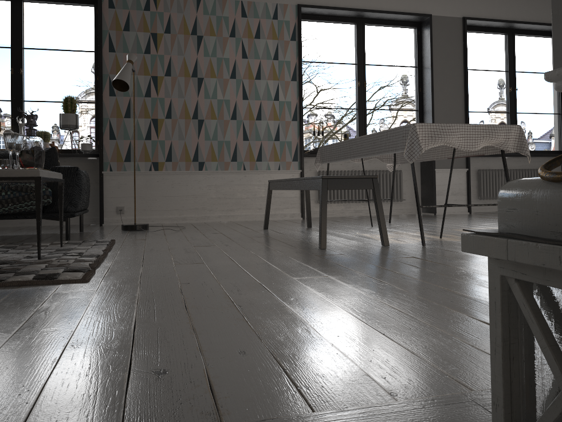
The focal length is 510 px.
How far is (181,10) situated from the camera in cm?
573

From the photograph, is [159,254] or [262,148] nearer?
[159,254]

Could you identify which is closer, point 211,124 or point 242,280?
point 242,280

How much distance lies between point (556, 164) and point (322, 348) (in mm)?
758

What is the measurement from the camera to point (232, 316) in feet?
5.11

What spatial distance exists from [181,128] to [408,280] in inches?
167

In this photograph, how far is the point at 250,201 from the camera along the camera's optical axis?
6.02m

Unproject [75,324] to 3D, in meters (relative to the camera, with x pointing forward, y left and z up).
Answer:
(1.49, 0.59, -0.33)

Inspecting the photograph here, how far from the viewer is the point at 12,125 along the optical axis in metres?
5.52

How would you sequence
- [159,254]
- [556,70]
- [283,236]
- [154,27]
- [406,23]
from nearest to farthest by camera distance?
[556,70] → [159,254] → [283,236] → [154,27] → [406,23]

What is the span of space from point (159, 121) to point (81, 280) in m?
3.82

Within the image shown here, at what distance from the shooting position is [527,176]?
23.7 feet

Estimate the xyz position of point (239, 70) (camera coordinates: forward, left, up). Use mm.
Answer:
(5922, 490, 1669)

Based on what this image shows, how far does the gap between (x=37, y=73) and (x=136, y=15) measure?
32.3 meters

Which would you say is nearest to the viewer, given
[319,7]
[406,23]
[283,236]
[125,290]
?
[125,290]

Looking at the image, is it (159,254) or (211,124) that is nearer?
(159,254)

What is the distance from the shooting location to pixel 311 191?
6499mm

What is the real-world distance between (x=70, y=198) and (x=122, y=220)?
167 centimetres

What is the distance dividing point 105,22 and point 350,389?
5.56 m

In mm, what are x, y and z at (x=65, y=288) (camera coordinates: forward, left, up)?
(2047, 861, -306)

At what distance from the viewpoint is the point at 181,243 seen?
3.61 meters

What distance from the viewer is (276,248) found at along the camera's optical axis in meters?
3.24

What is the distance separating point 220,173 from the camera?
5.90 metres
